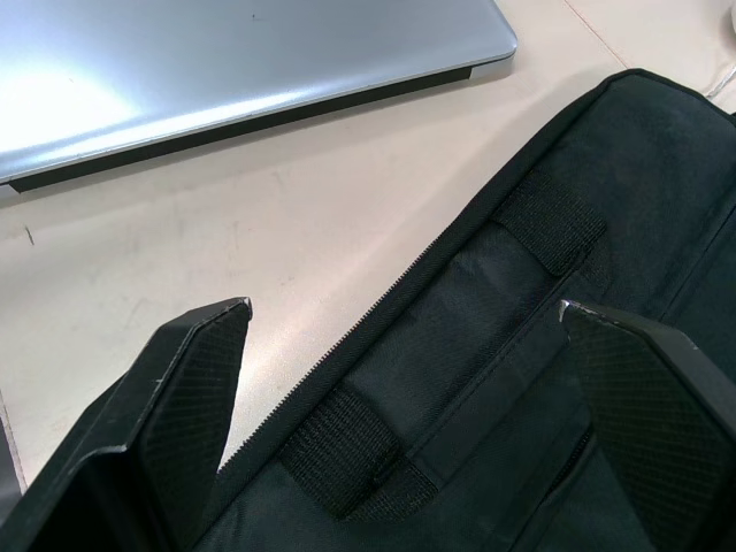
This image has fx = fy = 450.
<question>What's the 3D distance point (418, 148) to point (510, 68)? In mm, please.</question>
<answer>around 83 mm</answer>
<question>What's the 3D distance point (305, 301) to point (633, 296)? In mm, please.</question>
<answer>around 139 mm</answer>
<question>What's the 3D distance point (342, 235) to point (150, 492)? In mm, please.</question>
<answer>around 161 mm</answer>
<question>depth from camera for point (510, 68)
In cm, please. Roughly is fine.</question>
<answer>around 26 cm</answer>
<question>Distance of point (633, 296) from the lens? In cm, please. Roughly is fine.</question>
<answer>around 19 cm</answer>
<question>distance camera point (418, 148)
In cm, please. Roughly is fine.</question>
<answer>around 24 cm</answer>
